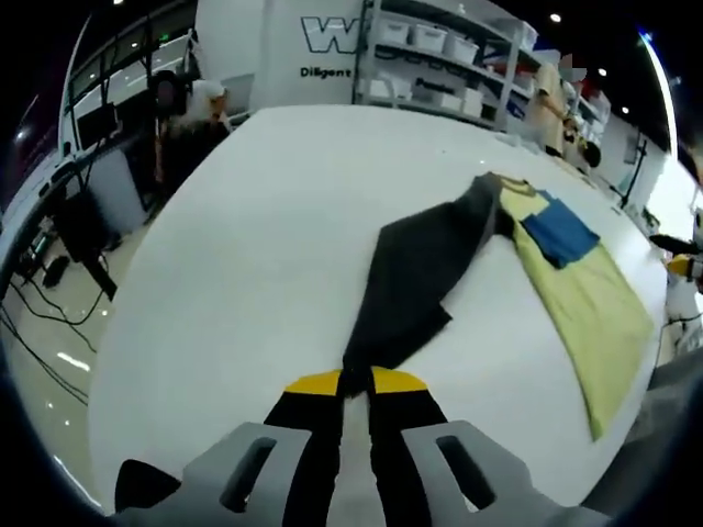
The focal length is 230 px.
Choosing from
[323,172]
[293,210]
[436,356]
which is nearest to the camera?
[436,356]

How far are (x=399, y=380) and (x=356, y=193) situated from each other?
0.723ft

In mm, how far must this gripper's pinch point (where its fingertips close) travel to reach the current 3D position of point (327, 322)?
31

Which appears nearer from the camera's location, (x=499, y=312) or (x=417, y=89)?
(x=499, y=312)

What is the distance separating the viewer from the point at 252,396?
10.7 centimetres

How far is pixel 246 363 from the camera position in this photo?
0.121m

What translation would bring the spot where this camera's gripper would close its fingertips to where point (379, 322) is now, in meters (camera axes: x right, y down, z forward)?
(0.016, -0.015, 0.012)

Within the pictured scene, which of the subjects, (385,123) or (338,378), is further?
(385,123)

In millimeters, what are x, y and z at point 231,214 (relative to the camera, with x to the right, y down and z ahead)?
(-134, -52, 221)

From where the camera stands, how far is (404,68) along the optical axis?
1887 mm

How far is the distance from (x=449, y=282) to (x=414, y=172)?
8.71 inches

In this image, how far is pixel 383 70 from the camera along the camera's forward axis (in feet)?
6.186

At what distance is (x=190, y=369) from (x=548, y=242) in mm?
389

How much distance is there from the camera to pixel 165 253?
0.571 feet

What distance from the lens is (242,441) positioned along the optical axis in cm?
4.6

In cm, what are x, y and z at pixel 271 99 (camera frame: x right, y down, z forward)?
(-88.3, -170.7, 187.8)

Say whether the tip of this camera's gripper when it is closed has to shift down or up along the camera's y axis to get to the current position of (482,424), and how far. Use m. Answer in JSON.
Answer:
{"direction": "down", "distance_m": 0.049}

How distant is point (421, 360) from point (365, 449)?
6.5cm

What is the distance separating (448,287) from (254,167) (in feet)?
1.017

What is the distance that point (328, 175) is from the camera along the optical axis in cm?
29.5

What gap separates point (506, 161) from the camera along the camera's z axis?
20.08 inches

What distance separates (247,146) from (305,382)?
444 millimetres

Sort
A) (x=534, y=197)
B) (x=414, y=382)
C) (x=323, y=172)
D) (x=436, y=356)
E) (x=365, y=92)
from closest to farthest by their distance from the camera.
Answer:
(x=414, y=382), (x=436, y=356), (x=323, y=172), (x=534, y=197), (x=365, y=92)

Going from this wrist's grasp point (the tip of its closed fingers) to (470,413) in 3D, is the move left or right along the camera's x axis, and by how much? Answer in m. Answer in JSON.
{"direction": "right", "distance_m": 0.072}

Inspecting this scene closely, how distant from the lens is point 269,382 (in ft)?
0.378

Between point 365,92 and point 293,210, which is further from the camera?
point 365,92

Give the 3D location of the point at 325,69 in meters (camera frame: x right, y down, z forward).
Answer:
(-0.320, -2.003, 1.788)
